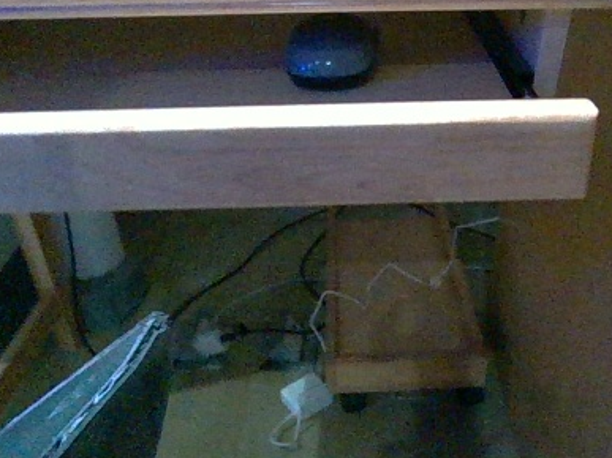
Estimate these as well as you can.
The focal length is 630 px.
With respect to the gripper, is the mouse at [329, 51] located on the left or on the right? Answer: Left.
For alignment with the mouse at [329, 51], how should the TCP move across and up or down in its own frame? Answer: Left 3.2 cm and down 2.9 cm.
